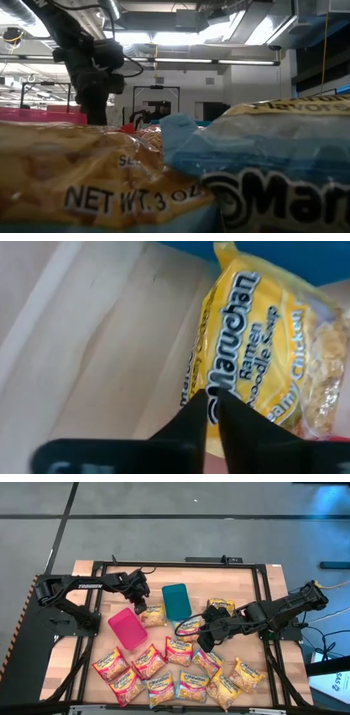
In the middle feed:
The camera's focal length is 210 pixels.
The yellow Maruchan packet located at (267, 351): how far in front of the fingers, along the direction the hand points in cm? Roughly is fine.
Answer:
The fingertips would come level with the yellow Maruchan packet located at (267, 351) after a forward move of 2cm.
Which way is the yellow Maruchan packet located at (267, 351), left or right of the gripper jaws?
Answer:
For alignment with the yellow Maruchan packet located at (267, 351), the direction of travel is right.
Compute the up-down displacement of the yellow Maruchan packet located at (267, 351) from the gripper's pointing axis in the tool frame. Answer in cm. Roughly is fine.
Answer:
Relative to where the jaws point in the wrist view, the yellow Maruchan packet located at (267, 351) is 2cm up.
